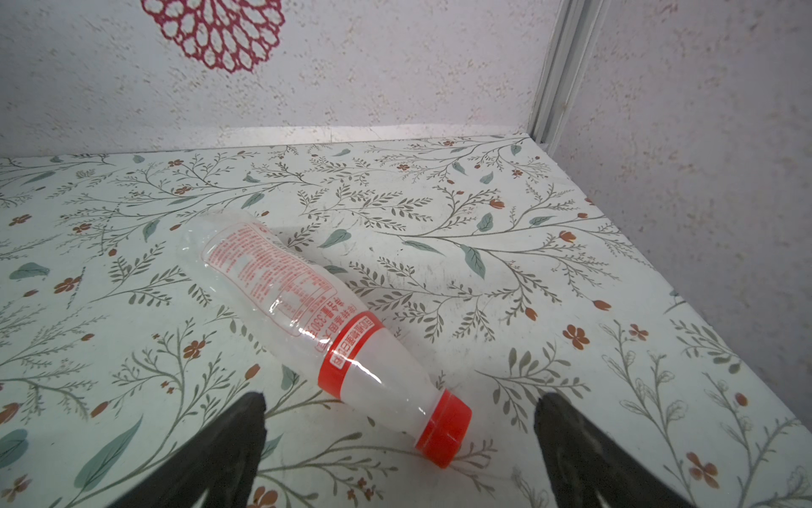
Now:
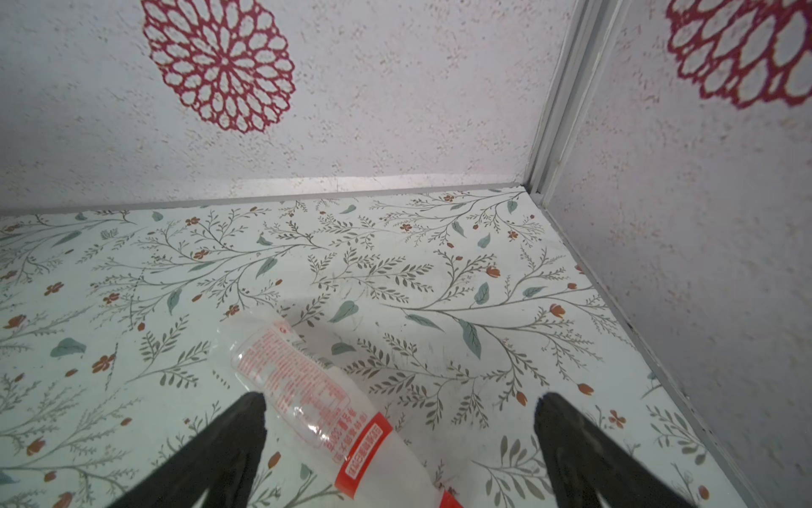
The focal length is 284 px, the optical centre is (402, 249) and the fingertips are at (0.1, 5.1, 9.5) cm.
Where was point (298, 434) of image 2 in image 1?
[275, 323]
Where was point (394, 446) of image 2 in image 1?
[388, 341]
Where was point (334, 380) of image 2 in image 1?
[319, 274]
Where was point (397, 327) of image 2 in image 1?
[393, 251]
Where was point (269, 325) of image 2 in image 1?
[247, 222]
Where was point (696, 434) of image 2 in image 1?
[728, 345]
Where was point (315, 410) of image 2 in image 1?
[295, 297]
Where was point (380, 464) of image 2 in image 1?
[370, 353]
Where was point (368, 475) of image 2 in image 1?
[357, 365]
